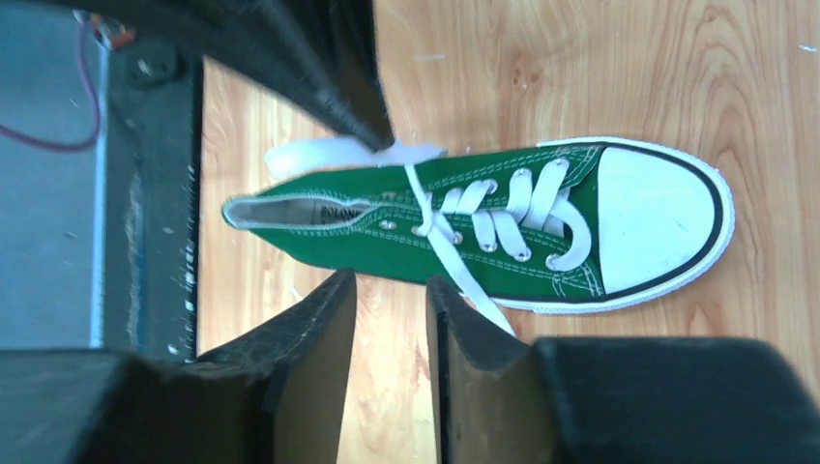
Compared with the jaws, the white toe cap seen at [656, 205] is off to the right.
The left/right displacement of the sneaker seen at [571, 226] relative to the tool tip is 0.08 metres to the right.
The axial distance from the jaws to the sneaker is 0.04 metres.
For the fingertips to be even with the white toe cap seen at [656, 205], the arm must advance 0.05 metres.
